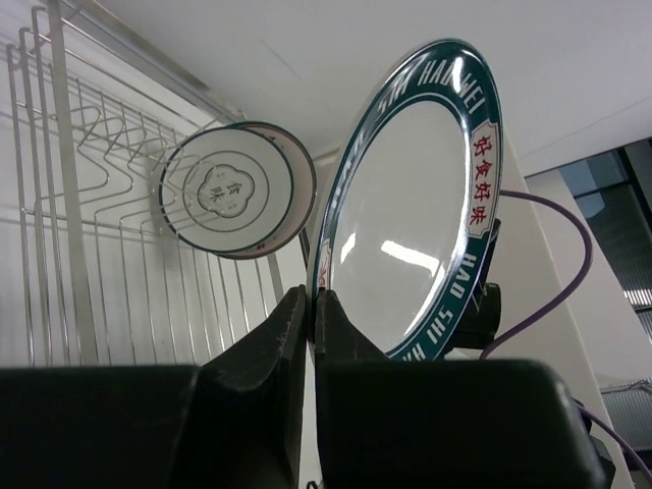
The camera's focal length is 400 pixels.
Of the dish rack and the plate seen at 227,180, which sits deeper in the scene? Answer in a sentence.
Between the dish rack and the plate seen at 227,180, the more distant from the lens is the plate.
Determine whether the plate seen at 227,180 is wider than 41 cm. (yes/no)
No.
